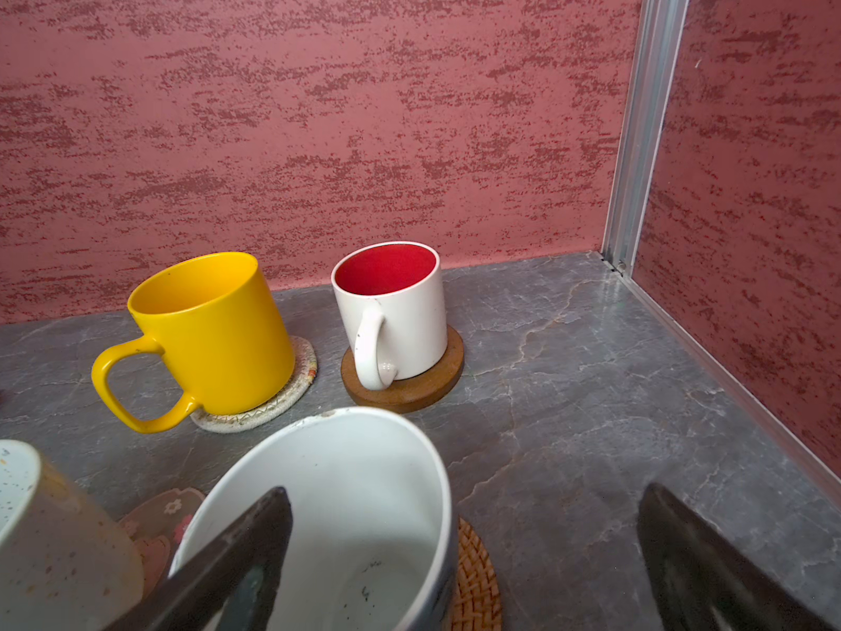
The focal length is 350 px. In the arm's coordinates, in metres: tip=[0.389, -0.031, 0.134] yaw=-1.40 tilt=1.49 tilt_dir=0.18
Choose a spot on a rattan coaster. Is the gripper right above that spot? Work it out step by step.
Rattan coaster: at (481, 574)
Spot straight below the gripper: (458, 534)
Error right in the image ≈ 0.004 m
Error up in the image ≈ 0.035 m (as if seen from straight overhead; perspective puts the point's pixel below the landing spot)
Image right, in the arm's axes = (cos(yaw), sin(yaw)) = (cos(-1.40), sin(-1.40)) = (0.170, -0.985)
Image up, in the arm's axes = (-sin(yaw), cos(yaw)) = (0.985, 0.170)
Move = error right * image right + error up * image up = 0.004 * (0.170, -0.985) + 0.035 * (0.985, 0.170) = (0.035, 0.002) m
Goal = tip + move = (0.389, -0.031) + (0.035, 0.002) = (0.424, -0.029) m
Distance to move = sqrt(0.035^2 + 0.002^2) = 0.035 m
Lined up (within 0.02 m)? 0.035 >= 0.02, so no
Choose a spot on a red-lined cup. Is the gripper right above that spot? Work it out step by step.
Red-lined cup: at (386, 281)
Spot straight below the gripper: (458, 534)
Error right in the image ≈ -0.064 m
Error up in the image ≈ 0.227 m
Image right, in the arm's axes = (cos(yaw), sin(yaw)) = (cos(-1.40), sin(-1.40)) = (0.170, -0.985)
Image up, in the arm's axes = (-sin(yaw), cos(yaw)) = (0.985, 0.170)
Move = error right * image right + error up * image up = -0.064 * (0.170, -0.985) + 0.227 * (0.985, 0.170) = (0.213, 0.102) m
Goal = tip + move = (0.389, -0.031) + (0.213, 0.102) = (0.602, 0.071) m
Distance to move = sqrt(0.213^2 + 0.102^2) = 0.236 m
Lined up (within 0.02 m)? 0.236 >= 0.02, so no
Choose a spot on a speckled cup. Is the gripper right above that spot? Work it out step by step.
Speckled cup: at (50, 561)
Spot straight below the gripper: (458, 534)
Error right in the image ≈ -0.160 m
Error up in the image ≈ 0.015 m (as if seen from straight overhead; perspective puts the point's pixel below the landing spot)
Image right, in the arm's axes = (cos(yaw), sin(yaw)) = (cos(-1.40), sin(-1.40)) = (0.170, -0.985)
Image up, in the arm's axes = (-sin(yaw), cos(yaw)) = (0.985, 0.170)
Move = error right * image right + error up * image up = -0.160 * (0.170, -0.985) + 0.015 * (0.985, 0.170) = (-0.012, 0.160) m
Goal = tip + move = (0.389, -0.031) + (-0.012, 0.160) = (0.377, 0.129) m
Distance to move = sqrt((-0.012)^2 + 0.160^2) = 0.160 m
Lined up (within 0.02 m)? 0.160 >= 0.02, so no
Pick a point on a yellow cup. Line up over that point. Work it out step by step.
Yellow cup: at (204, 309)
Spot straight below the gripper: (458, 534)
Error right in the image ≈ -0.161 m
Error up in the image ≈ 0.138 m
Image right, in the arm's axes = (cos(yaw), sin(yaw)) = (cos(-1.40), sin(-1.40)) = (0.170, -0.985)
Image up, in the arm's axes = (-sin(yaw), cos(yaw)) = (0.985, 0.170)
Move = error right * image right + error up * image up = -0.161 * (0.170, -0.985) + 0.138 * (0.985, 0.170) = (0.109, 0.182) m
Goal = tip + move = (0.389, -0.031) + (0.109, 0.182) = (0.498, 0.151) m
Distance to move = sqrt(0.109^2 + 0.182^2) = 0.212 m
Lined up already (within 0.02 m)? 0.212 >= 0.02, so no
